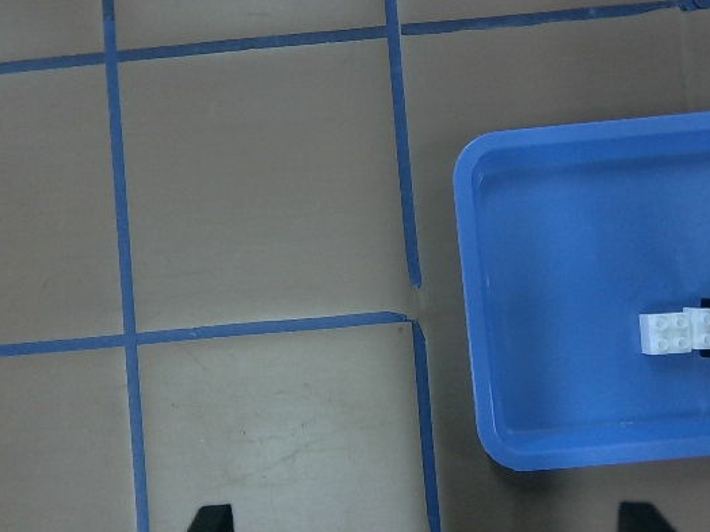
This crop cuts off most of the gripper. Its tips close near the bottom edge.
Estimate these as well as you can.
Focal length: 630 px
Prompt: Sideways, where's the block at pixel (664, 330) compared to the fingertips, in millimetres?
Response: 210 mm right

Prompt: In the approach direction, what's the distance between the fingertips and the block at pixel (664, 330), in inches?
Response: 13.3 in

